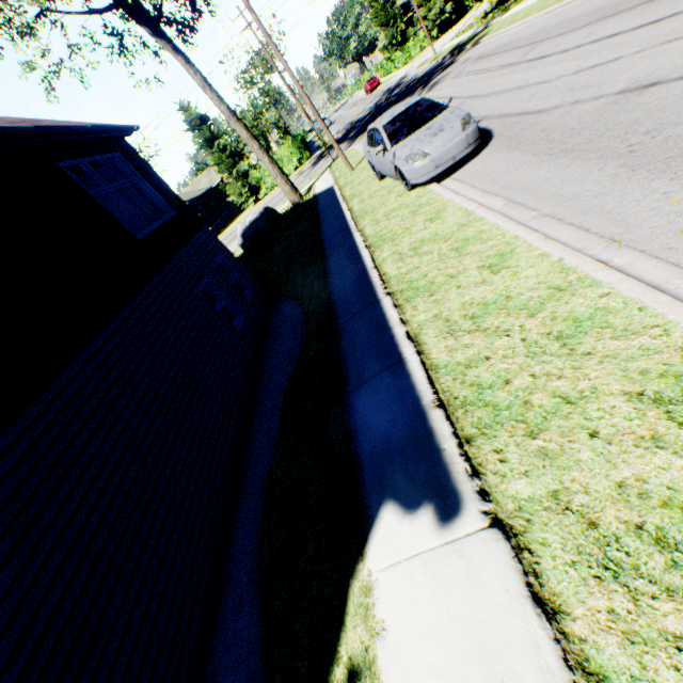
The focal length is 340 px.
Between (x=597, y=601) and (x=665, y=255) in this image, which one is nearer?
(x=597, y=601)

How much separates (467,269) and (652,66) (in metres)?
5.25

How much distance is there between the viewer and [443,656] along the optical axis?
86.1 inches

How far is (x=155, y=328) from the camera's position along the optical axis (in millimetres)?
7098

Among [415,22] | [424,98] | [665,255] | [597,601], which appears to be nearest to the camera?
[597,601]

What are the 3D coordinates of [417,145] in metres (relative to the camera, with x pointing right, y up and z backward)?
(1.76, 4.52, -7.89)

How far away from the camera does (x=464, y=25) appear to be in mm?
34031

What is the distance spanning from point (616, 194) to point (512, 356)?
2.79 metres

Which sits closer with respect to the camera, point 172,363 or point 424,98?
point 172,363

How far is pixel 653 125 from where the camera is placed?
15.7 ft

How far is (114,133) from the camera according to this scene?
9797mm

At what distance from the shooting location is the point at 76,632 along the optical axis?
3604 mm

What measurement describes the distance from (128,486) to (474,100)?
14.4 metres

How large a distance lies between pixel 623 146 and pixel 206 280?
9444 mm

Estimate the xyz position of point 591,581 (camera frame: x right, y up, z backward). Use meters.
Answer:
(1.48, -1.41, -2.01)

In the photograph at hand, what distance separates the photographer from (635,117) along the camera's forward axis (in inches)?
204

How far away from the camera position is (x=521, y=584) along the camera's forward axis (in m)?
2.20

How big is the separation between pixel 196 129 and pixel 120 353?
35508 millimetres

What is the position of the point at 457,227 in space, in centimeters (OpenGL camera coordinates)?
(203, 199, -598)

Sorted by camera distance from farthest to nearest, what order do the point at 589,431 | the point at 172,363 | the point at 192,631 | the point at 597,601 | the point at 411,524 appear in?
the point at 172,363 > the point at 192,631 > the point at 411,524 > the point at 589,431 > the point at 597,601

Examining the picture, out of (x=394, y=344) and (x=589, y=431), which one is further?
(x=394, y=344)

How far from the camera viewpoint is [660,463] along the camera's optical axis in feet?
7.18

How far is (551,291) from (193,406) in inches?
250
